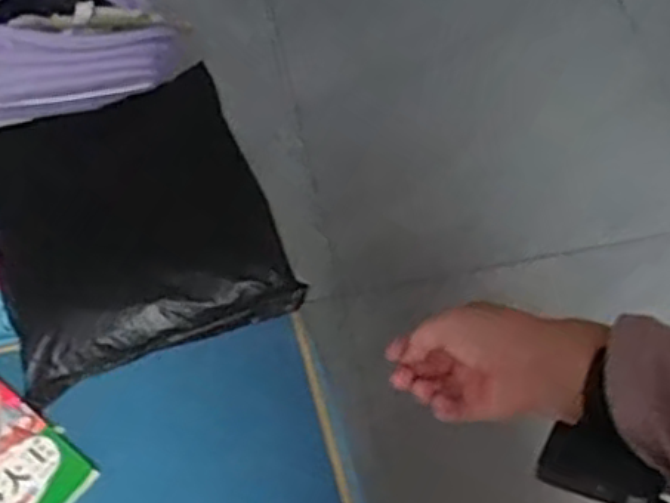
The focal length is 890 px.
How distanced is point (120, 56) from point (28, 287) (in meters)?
0.329

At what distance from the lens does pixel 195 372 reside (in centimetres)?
118.0

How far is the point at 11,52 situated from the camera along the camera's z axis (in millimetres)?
1153

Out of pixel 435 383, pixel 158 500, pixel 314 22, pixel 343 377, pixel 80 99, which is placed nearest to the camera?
pixel 435 383

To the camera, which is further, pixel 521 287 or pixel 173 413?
pixel 521 287

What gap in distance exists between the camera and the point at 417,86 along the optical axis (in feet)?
6.966

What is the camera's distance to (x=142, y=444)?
114.7 cm

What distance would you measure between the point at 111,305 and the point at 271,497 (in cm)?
32.1

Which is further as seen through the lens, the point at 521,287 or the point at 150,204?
the point at 521,287

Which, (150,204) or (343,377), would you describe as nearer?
(150,204)

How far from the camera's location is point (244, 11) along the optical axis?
207.5cm

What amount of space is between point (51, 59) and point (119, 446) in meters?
0.500

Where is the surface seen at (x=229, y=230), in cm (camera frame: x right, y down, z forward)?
(-14.1, -2.9, 122.8)

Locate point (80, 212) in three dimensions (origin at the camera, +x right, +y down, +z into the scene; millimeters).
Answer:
(-339, -52, 1231)

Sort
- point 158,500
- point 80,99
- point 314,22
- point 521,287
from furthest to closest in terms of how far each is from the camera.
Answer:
1. point 314,22
2. point 521,287
3. point 80,99
4. point 158,500

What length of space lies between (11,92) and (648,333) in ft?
3.272

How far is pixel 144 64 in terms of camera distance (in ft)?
4.094

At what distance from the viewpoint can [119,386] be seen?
3.794ft

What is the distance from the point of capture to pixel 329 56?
6.876ft

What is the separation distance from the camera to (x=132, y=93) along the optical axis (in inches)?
51.42

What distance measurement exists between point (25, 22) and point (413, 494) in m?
0.877

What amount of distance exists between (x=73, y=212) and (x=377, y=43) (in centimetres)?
112.6

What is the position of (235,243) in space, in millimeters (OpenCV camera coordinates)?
(-132, -10, 1214)
